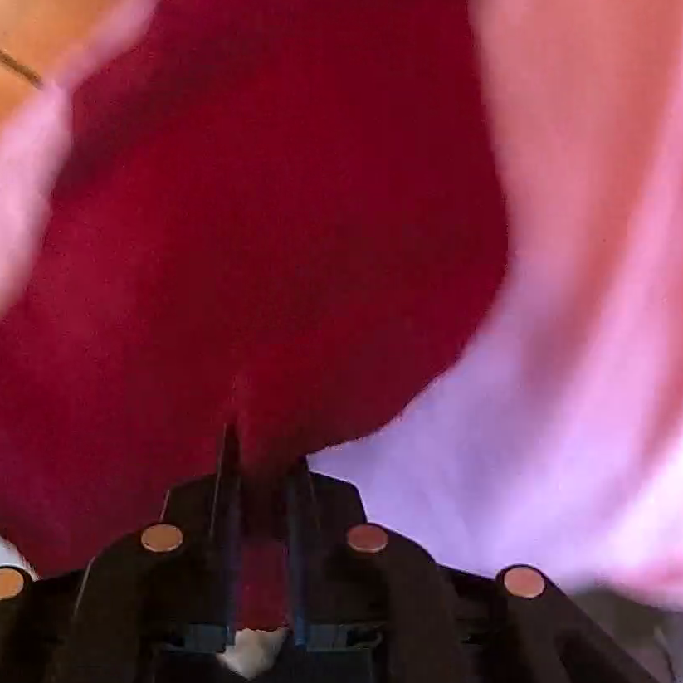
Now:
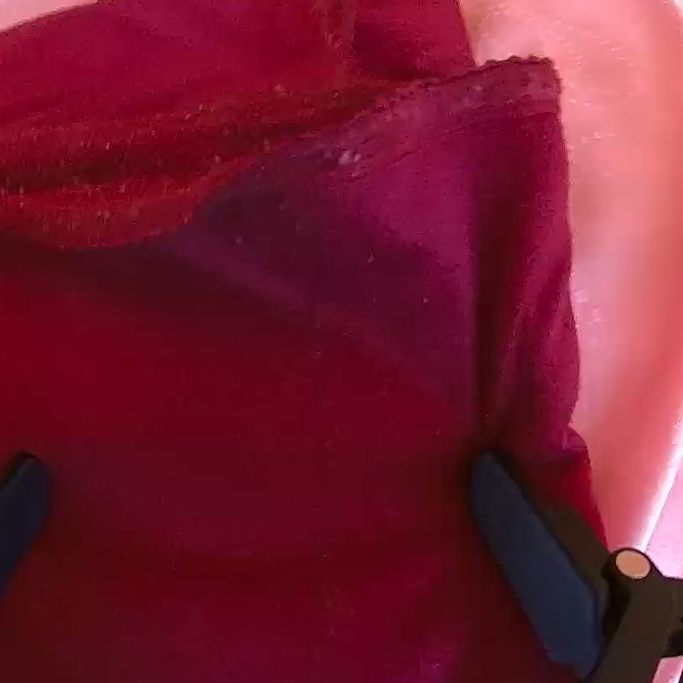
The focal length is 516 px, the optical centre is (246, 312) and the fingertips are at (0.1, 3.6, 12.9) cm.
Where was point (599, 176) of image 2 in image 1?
[586, 35]
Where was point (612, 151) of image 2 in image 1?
[602, 8]
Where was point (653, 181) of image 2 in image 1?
[637, 26]
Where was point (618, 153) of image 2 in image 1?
[607, 8]
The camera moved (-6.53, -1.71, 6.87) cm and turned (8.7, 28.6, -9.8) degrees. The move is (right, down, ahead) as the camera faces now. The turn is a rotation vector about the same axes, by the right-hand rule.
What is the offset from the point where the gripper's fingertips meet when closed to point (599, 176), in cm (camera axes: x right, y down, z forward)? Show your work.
Same point in image 1: (586, 35)
Lens distortion: too large to triangulate
Depth by eye ≈ 14.6 cm
Right of the camera ≈ 12.5 cm
Down from the camera ≈ -4.8 cm
Offset = (right, down, depth) − fingertips = (12.5, -4.8, 14.6) − (0.1, 3.6, 12.9) = (12.4, -8.4, 1.7) cm
Is that point where the fingertips would close? no
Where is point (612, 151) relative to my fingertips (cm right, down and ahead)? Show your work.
Same point in image 1: (602, 8)
Lens distortion: too large to triangulate
Depth by eye ≈ 15.0 cm
Right of the camera ≈ 13.7 cm
Down from the camera ≈ -6.0 cm
Offset = (right, down, depth) − fingertips = (13.7, -6.0, 15.0) − (0.1, 3.6, 12.9) = (13.6, -9.6, 2.1) cm
Is that point where the fingertips would close? no
